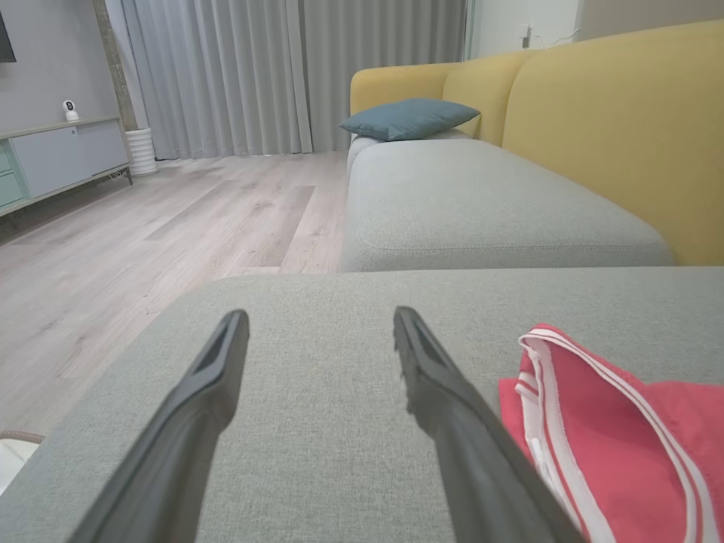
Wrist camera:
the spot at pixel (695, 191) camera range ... 673 mm
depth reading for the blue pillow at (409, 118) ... 1675 mm
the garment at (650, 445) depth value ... 211 mm
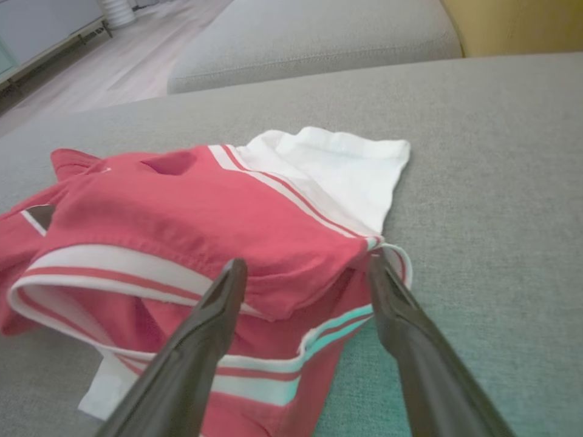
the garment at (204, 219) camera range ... 127 mm
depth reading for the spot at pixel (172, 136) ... 312 mm
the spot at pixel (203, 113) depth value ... 340 mm
